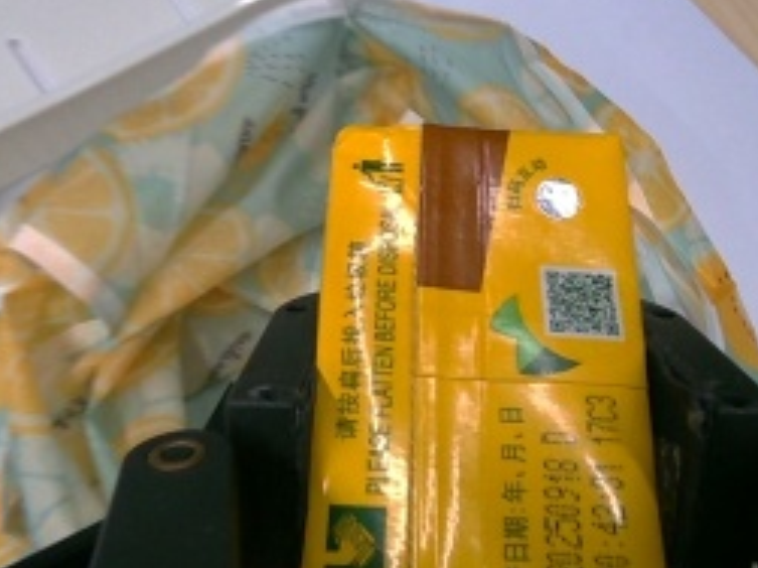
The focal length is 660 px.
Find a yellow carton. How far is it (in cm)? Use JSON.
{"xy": [436, 364], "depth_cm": 7.5}
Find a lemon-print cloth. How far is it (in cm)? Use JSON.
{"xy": [70, 348], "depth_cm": 18.5}
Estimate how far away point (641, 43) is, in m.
0.302
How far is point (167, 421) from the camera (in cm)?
18.5
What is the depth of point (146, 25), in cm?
26.5
